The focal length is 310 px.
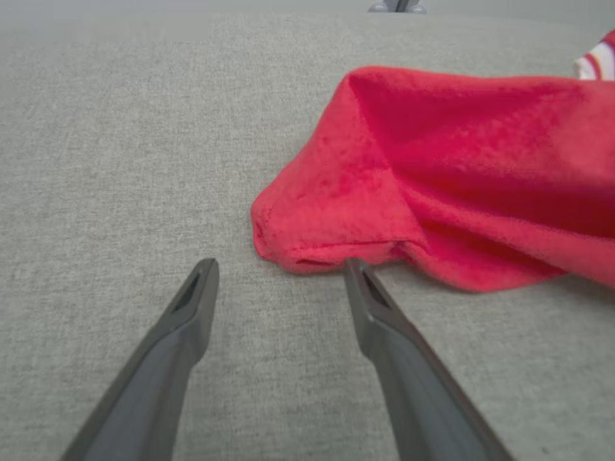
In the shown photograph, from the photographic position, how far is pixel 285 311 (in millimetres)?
108

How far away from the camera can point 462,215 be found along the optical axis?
0.119 metres

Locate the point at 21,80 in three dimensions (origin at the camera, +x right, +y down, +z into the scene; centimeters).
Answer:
(-16.7, -8.8, 17.1)

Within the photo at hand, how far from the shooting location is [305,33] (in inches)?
8.82

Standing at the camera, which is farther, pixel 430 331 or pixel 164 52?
pixel 164 52

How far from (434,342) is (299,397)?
0.162 feet

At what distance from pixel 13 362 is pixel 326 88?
0.608ft

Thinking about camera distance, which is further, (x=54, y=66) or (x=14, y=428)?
(x=54, y=66)

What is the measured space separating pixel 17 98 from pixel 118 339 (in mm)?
159

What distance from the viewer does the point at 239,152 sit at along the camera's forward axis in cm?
14.7

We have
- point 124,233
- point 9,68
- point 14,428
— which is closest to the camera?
point 14,428

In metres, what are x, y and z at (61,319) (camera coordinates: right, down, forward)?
(-0.083, 0.030, 0.099)

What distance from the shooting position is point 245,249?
0.119 meters

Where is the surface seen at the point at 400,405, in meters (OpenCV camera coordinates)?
(0.019, 0.036, 0.064)

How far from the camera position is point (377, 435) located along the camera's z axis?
9.2cm

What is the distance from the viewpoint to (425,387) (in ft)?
0.199

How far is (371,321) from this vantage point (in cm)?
7.7

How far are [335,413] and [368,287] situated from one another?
41 mm

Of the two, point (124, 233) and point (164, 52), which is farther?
point (164, 52)

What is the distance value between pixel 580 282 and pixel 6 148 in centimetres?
26.0

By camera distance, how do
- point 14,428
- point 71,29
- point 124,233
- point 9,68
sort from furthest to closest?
point 71,29 → point 9,68 → point 124,233 → point 14,428

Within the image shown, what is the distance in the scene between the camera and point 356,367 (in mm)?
101

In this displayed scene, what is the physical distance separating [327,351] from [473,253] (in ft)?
0.224
